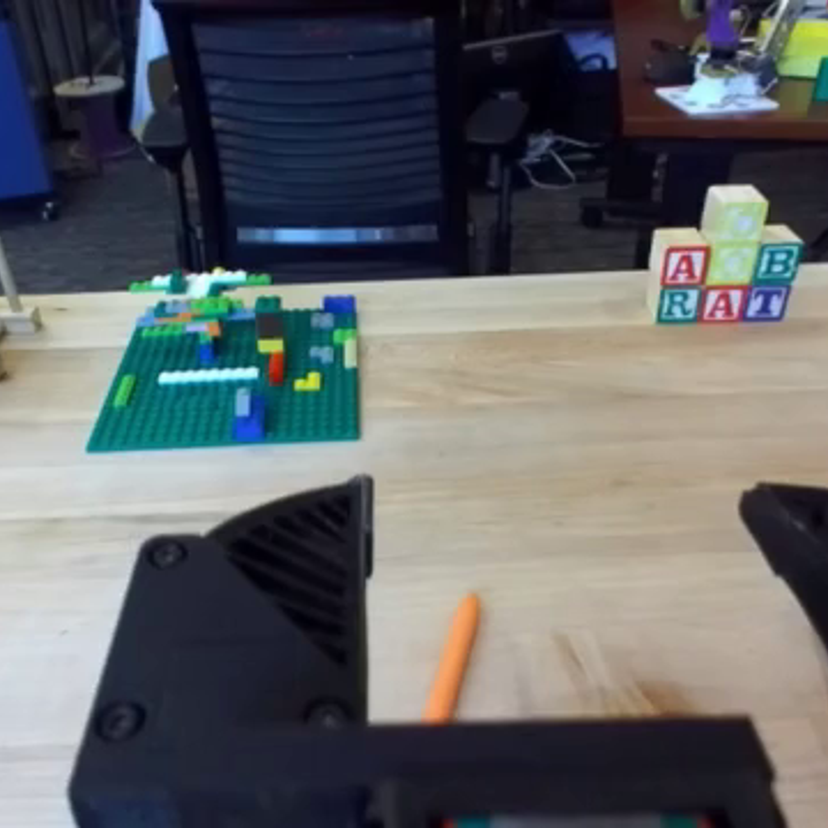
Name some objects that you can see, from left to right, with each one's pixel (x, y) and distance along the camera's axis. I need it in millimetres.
1. black office chair: [307, 139]; 1360 mm
2. green lego baseplate: [316, 399]; 523 mm
3. orange marker: [442, 700]; 339 mm
4. wooden alphabet block: [677, 304]; 585 mm
5. wooden alphabet block: [679, 256]; 565 mm
6. wooden alphabet block: [721, 304]; 584 mm
7. wooden alphabet block: [730, 263]; 567 mm
8. wooden alphabet block: [734, 215]; 548 mm
9. wooden alphabet block: [767, 302]; 582 mm
10. wooden alphabet block: [778, 263]; 566 mm

